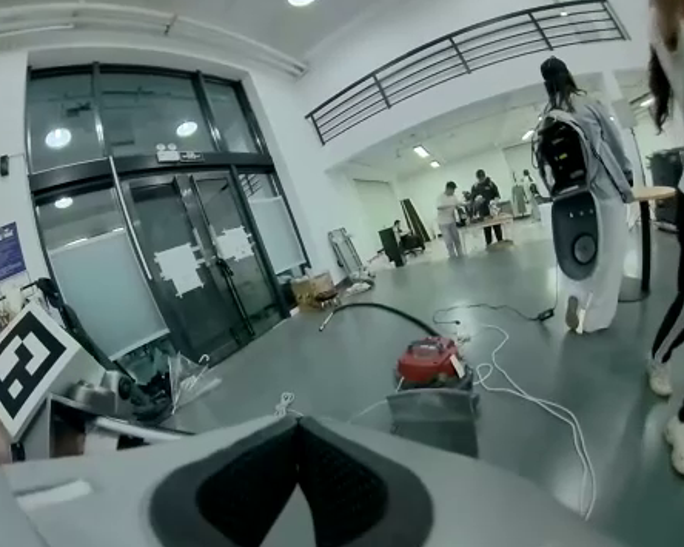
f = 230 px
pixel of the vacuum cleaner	(430, 361)
